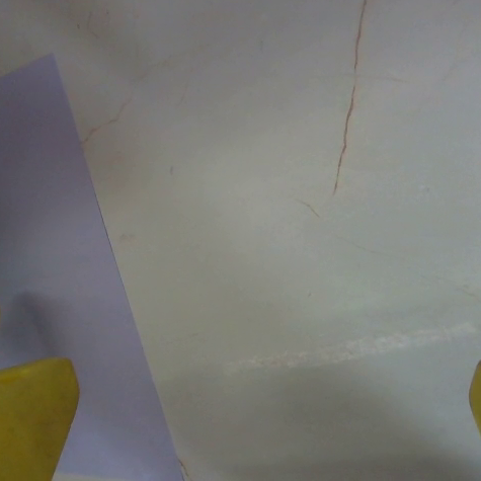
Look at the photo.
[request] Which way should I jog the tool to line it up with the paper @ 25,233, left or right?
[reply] left
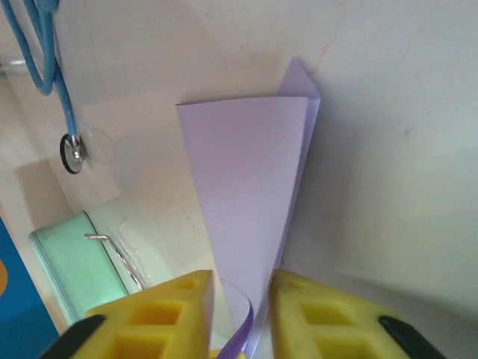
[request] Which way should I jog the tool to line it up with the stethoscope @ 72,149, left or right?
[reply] left
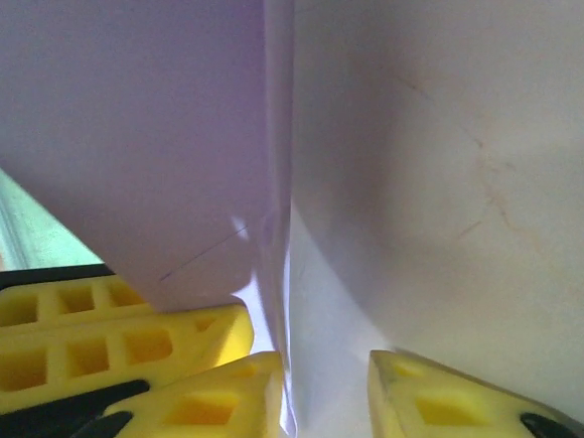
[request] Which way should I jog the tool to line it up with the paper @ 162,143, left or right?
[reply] left
